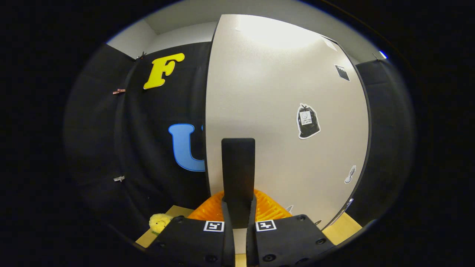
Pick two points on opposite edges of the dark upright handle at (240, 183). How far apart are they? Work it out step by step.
Physical size ~ 2.9 cm
Endpoints: (223, 183), (254, 183)
Size in pixels = 254 - 223 = 31 px
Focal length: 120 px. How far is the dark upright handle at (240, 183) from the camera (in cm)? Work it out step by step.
Depth = focal length * physical size / size in pixels = 120 * 2.9 / 31 = 11.2 cm
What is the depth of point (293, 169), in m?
0.16
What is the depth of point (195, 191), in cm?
61.4
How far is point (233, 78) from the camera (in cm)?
14.5
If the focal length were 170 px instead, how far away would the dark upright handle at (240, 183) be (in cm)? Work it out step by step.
Depth = focal length * physical size / size in pixels = 170 * 2.9 / 31 = 15.9 cm
